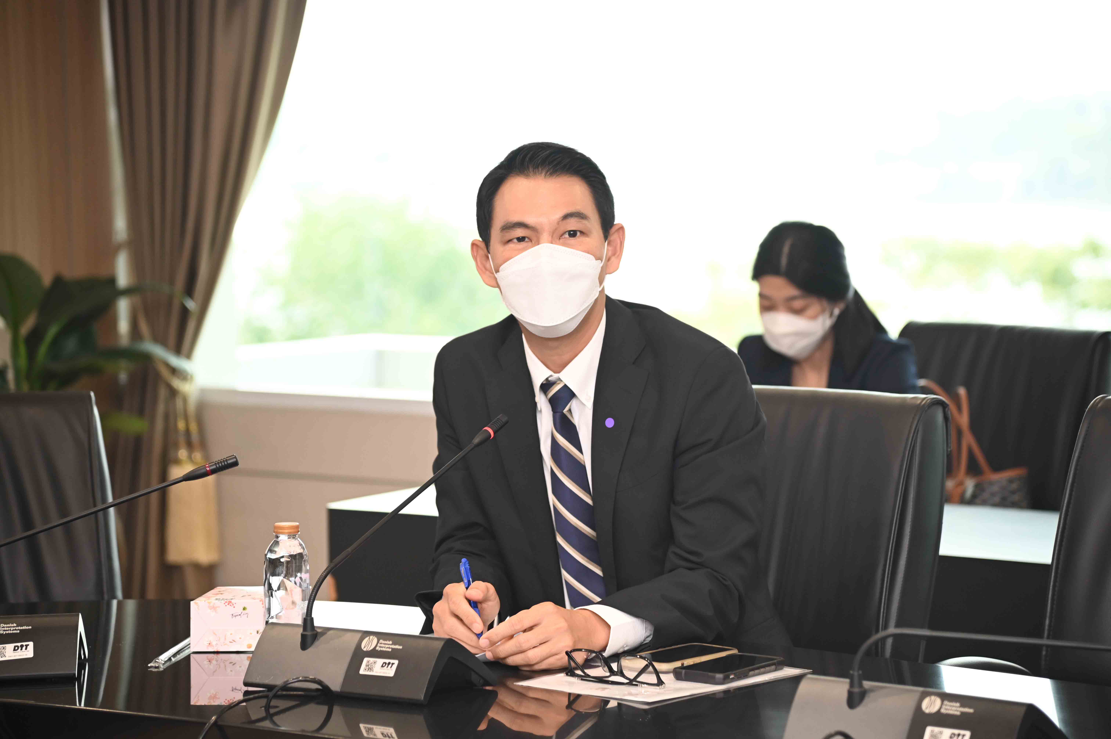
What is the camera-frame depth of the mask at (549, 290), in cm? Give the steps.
Edges: (498, 286), (602, 286)
Physical span parallel to the image plane ≈ 13.1 cm
Apparent span = 602 − 498 = 104 px
Focal length ≈ 3690 px
Distance = focal length × physical span / apparent span = 3690 × 13.1 / 104 = 464.8 cm
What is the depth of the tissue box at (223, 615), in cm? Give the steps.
Edges: (190, 619), (265, 619)
Physical span parallel to the image plane ≈ 9.3 cm
Apparent span = 265 − 190 = 75 px
Distance = focal length × physical span / apparent span = 3690 × 9.3 / 75 = 457.6 cm
